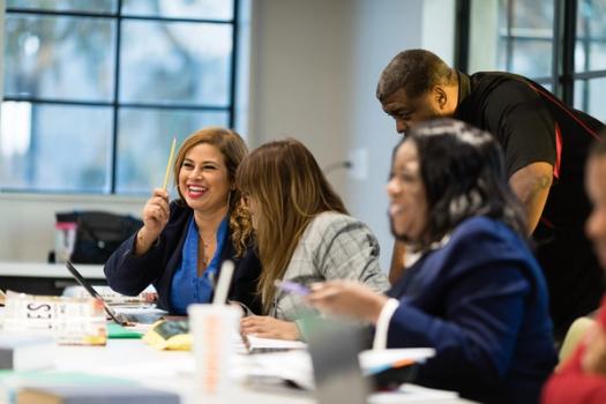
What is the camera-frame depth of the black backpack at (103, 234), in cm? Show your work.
Edge pixels: (55, 222), (141, 225)
Real size across the line of sight: about 33.9 cm
Size in pixels = sqrt((141 - 55)^2 + (225 - 222)^2) = 86 px
Focal length: about 2250 px
Depth = focal length * real size / size in pixels = 2250 * 33.9 / 86 = 886.9 cm
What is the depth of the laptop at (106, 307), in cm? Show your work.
Edge pixels: (65, 263), (136, 324)
Real size across the line of sight: about 23.6 cm
Size in pixels = sqrt((136 - 65)^2 + (324 - 263)^2) = 94 px
Depth = focal length * real size / size in pixels = 2250 * 23.6 / 94 = 564.9 cm
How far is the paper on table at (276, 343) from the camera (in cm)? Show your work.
Edge pixels: (248, 342), (306, 344)
Real size across the line of sight: about 13.3 cm
Size in pixels = sqrt((306 - 248)^2 + (344 - 342)^2) = 58 px
Depth = focal length * real size / size in pixels = 2250 * 13.3 / 58 = 515.9 cm
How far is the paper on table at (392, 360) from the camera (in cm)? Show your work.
Edge pixels: (360, 366), (434, 349)
Real size across the line of sight: about 15.1 cm
Size in pixels = sqrt((434 - 360)^2 + (366 - 349)^2) = 76 px
Depth = focal length * real size / size in pixels = 2250 * 15.1 / 76 = 447.0 cm
